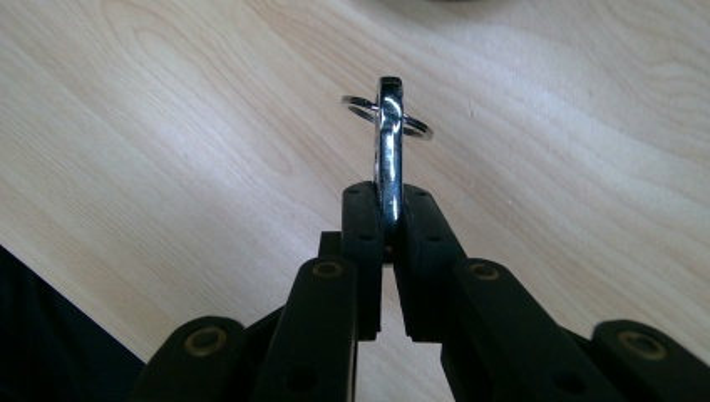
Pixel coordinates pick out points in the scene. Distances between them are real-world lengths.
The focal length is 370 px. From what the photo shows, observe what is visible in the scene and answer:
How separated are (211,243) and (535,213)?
0.16 m

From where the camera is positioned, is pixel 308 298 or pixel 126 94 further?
pixel 126 94

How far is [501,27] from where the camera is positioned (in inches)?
6.64

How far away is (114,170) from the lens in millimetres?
187

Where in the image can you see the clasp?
(387,143)

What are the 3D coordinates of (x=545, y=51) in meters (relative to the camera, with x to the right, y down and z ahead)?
(0.089, -0.070, 0.169)

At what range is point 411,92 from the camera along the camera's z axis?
0.17 m

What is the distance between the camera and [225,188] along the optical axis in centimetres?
18.5

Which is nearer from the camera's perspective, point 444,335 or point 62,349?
point 444,335

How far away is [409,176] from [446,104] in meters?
0.04

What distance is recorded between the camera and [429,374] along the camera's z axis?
19.1 cm

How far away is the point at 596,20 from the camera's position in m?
0.17

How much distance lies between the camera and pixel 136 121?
18.4 cm

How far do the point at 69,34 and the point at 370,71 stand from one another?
0.498ft

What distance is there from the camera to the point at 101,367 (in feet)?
0.67

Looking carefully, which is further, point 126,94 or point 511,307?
point 126,94

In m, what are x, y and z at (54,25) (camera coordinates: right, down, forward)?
(-0.149, -0.087, 0.180)

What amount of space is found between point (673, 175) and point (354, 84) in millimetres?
159
